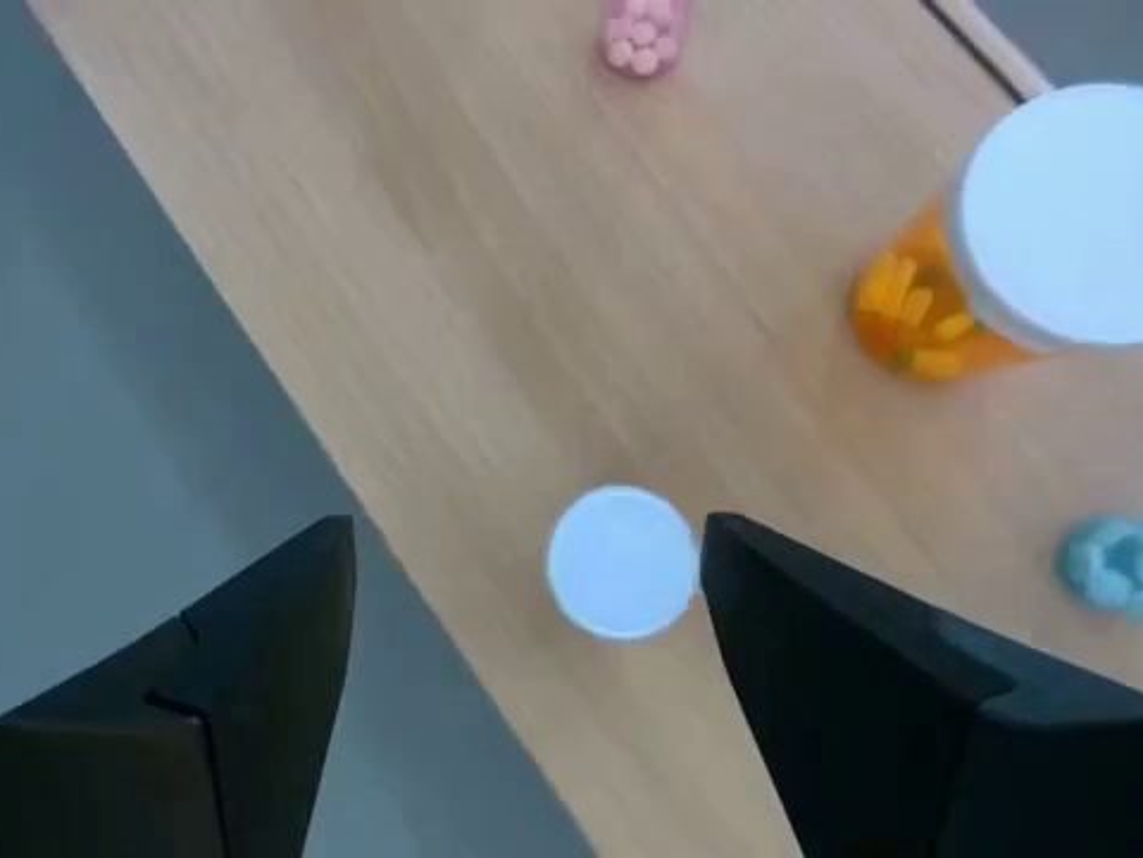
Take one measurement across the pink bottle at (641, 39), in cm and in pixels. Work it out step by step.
Physical size ≈ 2.1 cm
Edges: (603, 39), (684, 39)
Size in pixels = 684 − 603 = 81 px
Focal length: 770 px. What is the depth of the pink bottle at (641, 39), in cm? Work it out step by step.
Depth = focal length × physical size / size in pixels = 770 × 2.1 / 81 = 20.0 cm
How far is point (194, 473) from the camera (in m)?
0.262
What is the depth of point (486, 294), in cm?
20.8
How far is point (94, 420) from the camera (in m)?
0.269
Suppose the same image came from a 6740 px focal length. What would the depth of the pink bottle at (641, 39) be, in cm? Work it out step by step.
Depth = focal length × physical size / size in pixels = 6740 × 2.1 / 81 = 174.7 cm
